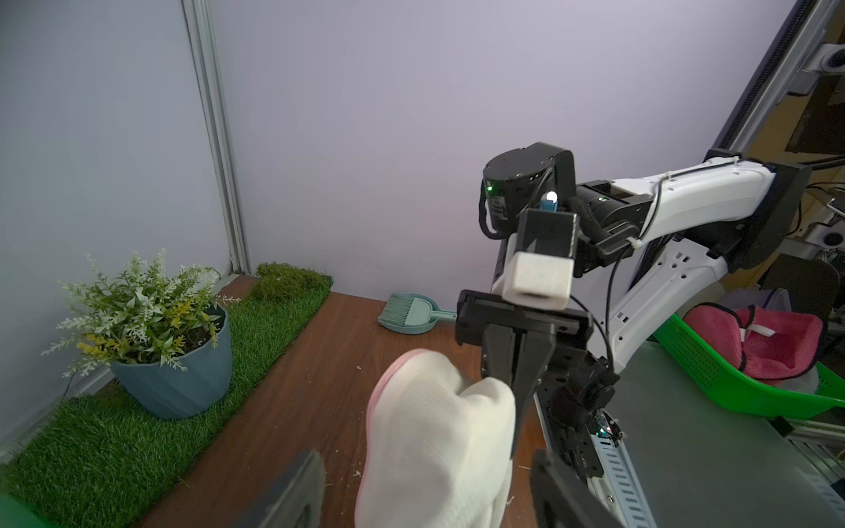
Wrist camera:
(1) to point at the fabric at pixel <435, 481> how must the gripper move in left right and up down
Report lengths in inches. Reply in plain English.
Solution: Go 0.2 inches right and 1.5 inches down.
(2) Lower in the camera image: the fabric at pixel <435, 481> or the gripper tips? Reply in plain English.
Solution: The fabric at pixel <435, 481> is lower in the camera image.
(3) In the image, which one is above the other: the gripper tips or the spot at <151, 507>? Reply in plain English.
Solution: The gripper tips appear above the spot at <151, 507> in the image.
